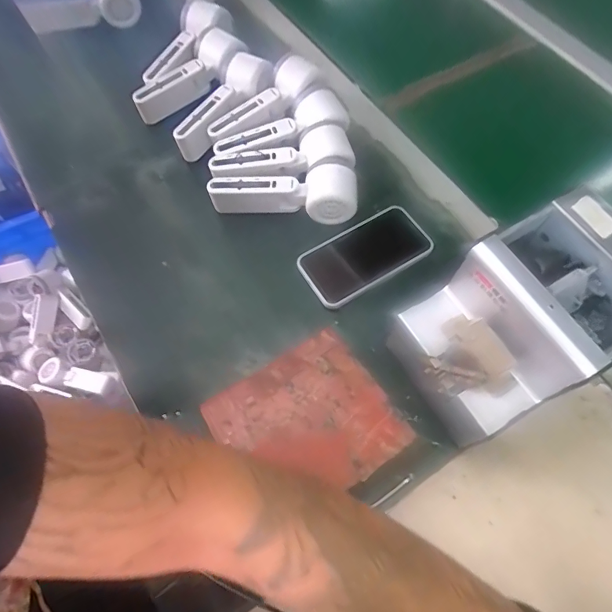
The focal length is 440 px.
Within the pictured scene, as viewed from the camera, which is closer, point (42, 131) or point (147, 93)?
point (147, 93)

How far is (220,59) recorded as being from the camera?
21.29 inches

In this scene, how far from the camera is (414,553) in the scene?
0.865 ft

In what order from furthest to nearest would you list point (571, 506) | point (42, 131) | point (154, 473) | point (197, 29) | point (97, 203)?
point (42, 131)
point (197, 29)
point (97, 203)
point (571, 506)
point (154, 473)

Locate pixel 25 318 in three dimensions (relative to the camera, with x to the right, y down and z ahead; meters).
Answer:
(-0.553, 0.025, 0.873)

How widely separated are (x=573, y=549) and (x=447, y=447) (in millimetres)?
129

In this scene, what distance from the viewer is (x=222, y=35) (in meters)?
0.532

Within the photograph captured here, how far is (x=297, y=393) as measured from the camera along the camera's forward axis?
393mm

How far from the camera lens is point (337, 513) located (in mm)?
253

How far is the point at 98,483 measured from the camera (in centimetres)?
20.5

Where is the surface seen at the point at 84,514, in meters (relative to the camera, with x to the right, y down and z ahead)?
(-0.100, 0.095, 0.201)

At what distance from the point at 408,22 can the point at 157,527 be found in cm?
95.7

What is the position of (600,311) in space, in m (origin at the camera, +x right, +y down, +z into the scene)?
(0.249, 0.005, 0.374)

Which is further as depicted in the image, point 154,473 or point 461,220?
point 461,220

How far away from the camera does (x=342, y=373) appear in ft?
1.313

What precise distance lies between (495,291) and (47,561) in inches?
12.62

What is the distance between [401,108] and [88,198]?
1.285ft

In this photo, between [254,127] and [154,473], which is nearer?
[154,473]

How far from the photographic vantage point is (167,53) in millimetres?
529

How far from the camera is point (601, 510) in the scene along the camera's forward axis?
396mm

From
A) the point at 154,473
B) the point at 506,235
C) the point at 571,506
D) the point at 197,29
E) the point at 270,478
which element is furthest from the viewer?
the point at 197,29

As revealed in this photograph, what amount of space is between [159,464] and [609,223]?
360 mm

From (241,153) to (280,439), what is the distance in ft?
1.027
